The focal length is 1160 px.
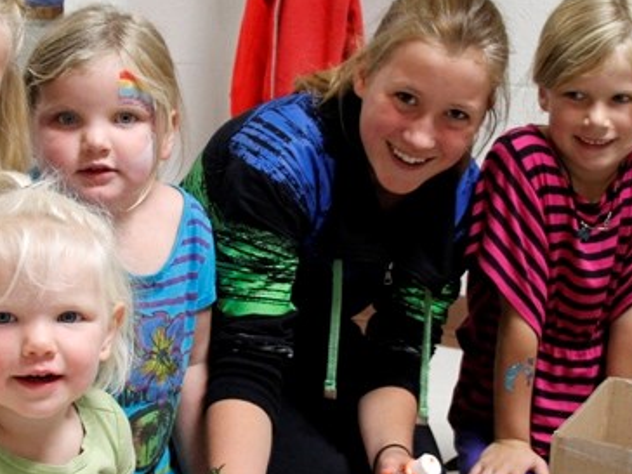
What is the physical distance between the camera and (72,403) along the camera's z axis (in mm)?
1121

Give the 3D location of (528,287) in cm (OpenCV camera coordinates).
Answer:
(29, 7, 157)

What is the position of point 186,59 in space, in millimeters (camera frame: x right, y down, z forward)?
(-329, -448, 2944)

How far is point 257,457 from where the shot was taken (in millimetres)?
1395

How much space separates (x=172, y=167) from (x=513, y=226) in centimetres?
139

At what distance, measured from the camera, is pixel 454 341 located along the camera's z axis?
267cm

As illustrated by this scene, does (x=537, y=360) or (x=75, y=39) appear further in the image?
(x=537, y=360)

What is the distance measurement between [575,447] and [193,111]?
197 centimetres

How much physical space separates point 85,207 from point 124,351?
150 millimetres

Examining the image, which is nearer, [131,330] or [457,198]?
[131,330]

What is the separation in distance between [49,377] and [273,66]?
5.58ft

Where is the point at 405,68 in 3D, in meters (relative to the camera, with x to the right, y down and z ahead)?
(0.11, -0.20, 1.42)

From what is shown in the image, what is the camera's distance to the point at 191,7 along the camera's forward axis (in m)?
2.93

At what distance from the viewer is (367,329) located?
169cm

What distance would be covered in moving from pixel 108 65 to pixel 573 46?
621 mm

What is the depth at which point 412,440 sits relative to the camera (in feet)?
5.34

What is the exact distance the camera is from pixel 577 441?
1.18m

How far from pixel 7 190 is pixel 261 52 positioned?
1600mm

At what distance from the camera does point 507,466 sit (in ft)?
5.10

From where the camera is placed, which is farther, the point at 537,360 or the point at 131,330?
the point at 537,360

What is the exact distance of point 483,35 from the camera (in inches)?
56.2
